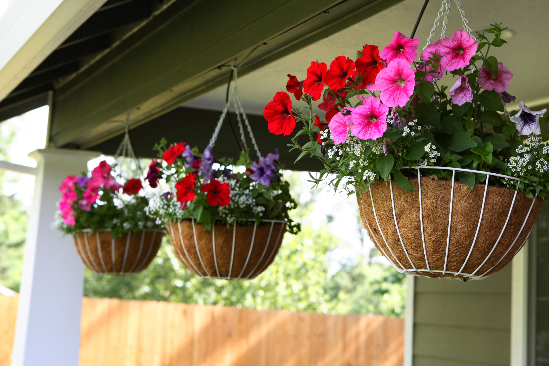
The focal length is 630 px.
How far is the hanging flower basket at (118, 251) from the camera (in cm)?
259.4
